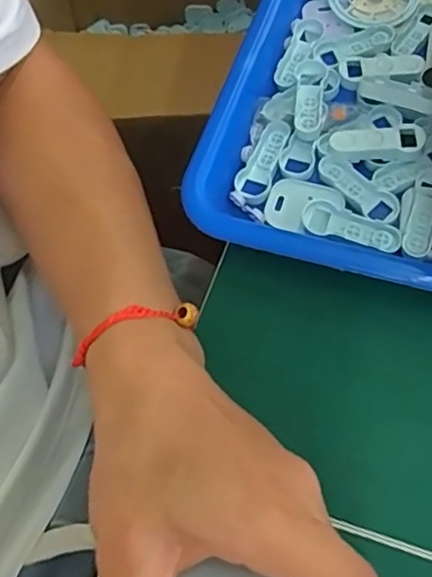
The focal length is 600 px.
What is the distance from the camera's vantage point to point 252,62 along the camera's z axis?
0.327 meters

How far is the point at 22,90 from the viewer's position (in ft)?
0.984

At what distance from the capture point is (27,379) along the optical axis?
1.125ft

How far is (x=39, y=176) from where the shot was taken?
297 mm

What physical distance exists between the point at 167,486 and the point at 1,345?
152 mm

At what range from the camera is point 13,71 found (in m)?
0.301

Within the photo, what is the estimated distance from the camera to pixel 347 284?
0.933 ft

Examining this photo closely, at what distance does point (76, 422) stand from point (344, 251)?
0.179 meters

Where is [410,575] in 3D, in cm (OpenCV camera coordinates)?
(7.9, 11.1, 25.3)

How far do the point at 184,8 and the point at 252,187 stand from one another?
62.0 centimetres

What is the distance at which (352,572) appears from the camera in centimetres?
20.6

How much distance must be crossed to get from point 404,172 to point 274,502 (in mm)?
181

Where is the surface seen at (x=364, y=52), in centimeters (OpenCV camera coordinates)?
(8.8, -14.1, 33.1)

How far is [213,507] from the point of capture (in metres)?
0.207

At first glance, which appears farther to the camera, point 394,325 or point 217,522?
point 394,325

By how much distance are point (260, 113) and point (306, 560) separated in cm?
21.9

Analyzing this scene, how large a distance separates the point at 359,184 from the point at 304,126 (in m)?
0.044

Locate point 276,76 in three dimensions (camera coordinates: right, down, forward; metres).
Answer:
(0.035, -0.125, 0.335)

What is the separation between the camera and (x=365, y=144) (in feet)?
0.986
